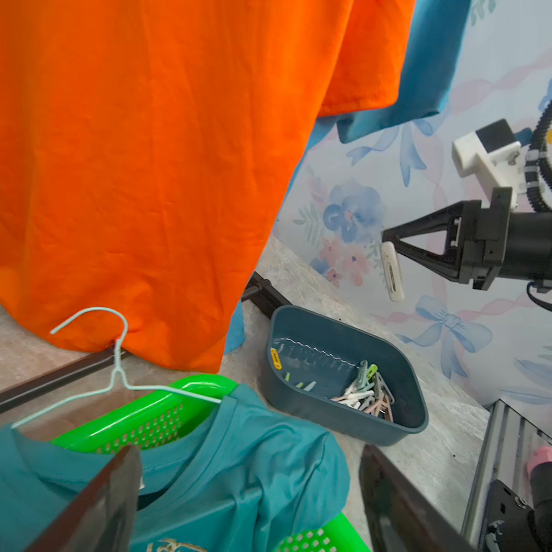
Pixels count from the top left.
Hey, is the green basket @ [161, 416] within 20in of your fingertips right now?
Yes.
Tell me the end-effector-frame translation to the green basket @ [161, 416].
Left by 3.4in / down by 6.2in / forward by 5.9in.
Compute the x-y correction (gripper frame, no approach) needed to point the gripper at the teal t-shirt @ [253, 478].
Right by 0.1in / down by 6.7in.
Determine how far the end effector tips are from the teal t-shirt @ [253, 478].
7.8in.
